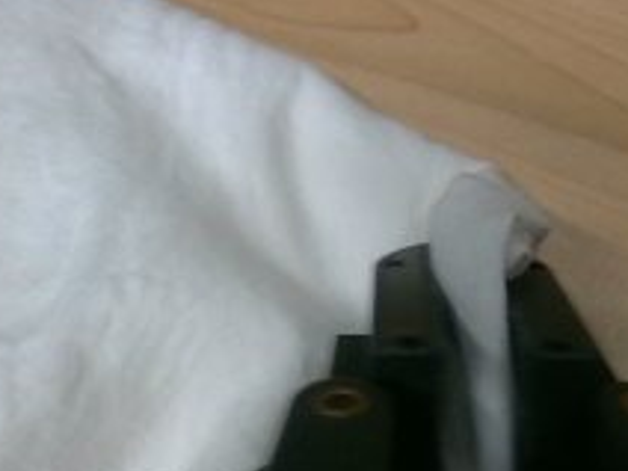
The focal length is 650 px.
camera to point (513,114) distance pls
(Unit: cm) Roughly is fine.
13
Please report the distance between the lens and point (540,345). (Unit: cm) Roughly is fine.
7
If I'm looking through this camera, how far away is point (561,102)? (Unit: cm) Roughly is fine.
13
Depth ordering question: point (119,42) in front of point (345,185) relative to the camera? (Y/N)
N.
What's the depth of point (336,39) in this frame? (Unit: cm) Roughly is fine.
14
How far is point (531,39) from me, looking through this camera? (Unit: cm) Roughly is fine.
13
